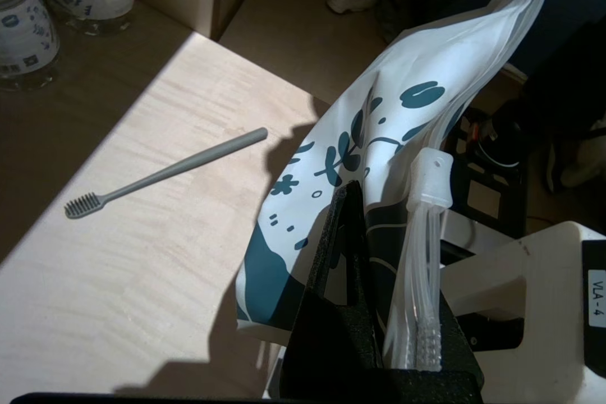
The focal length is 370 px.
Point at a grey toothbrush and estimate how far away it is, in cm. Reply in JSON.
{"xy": [166, 171], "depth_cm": 30.9}
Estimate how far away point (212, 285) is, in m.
0.294
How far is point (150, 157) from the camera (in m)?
0.313
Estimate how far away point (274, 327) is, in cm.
11.5
